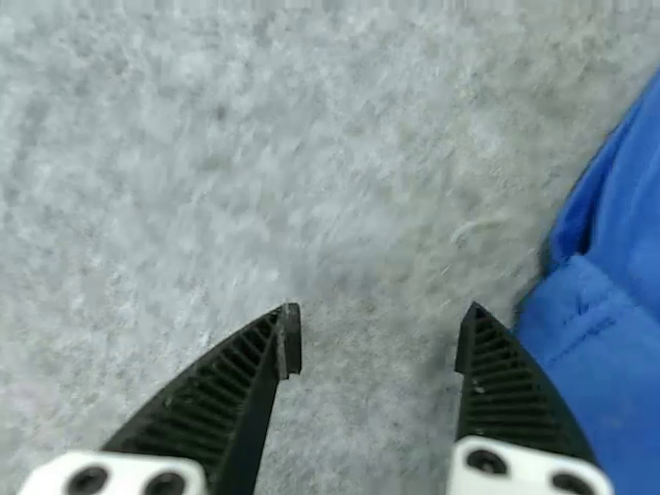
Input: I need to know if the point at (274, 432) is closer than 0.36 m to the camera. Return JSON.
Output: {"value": true}
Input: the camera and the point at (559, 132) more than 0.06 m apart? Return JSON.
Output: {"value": true}
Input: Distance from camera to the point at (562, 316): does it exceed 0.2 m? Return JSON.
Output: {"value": false}
